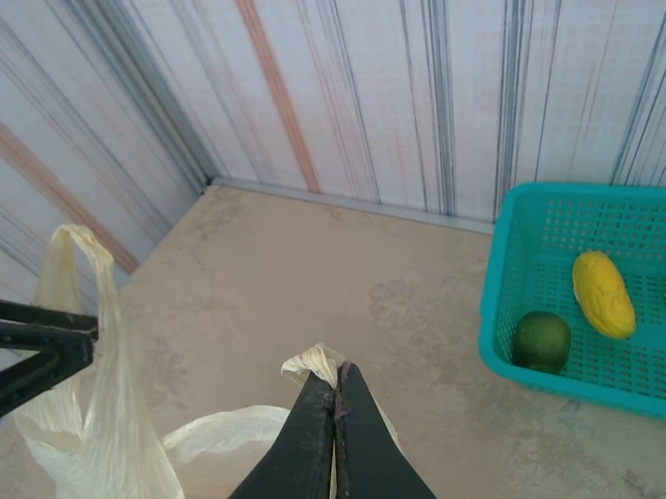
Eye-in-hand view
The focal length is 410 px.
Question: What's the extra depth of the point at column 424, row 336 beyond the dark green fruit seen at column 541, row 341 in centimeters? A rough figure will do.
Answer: 10 cm

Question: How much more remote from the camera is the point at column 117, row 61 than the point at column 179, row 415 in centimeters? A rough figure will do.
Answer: 17 cm

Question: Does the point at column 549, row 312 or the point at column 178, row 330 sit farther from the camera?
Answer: the point at column 178, row 330

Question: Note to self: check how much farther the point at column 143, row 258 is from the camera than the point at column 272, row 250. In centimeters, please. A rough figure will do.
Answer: 15 cm

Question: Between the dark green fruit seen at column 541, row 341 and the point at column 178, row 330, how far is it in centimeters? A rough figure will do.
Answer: 52 cm

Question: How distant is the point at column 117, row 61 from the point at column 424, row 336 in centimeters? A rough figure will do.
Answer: 70 cm

